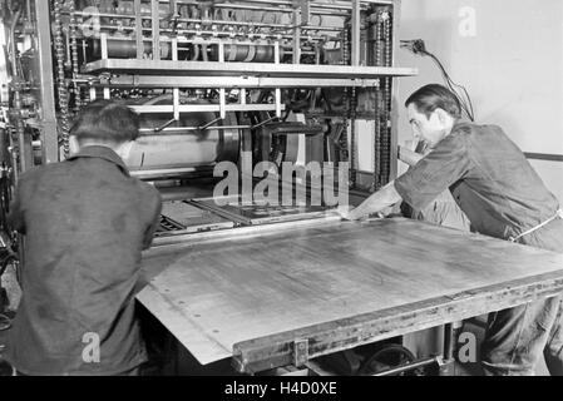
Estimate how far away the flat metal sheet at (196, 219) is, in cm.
249.2
